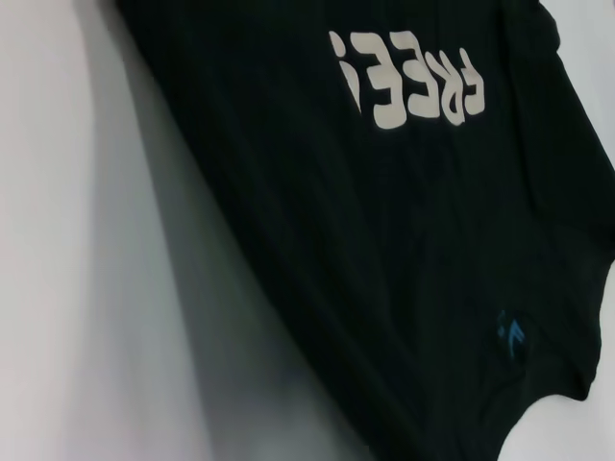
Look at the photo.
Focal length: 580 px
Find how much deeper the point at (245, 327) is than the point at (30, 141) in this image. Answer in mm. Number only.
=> 46
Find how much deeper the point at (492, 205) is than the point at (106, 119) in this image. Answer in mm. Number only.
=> 201
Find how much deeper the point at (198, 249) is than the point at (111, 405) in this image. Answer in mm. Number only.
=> 36
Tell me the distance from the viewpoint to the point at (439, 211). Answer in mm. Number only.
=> 334
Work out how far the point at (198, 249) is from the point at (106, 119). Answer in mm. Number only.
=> 54
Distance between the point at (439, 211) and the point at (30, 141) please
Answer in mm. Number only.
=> 227
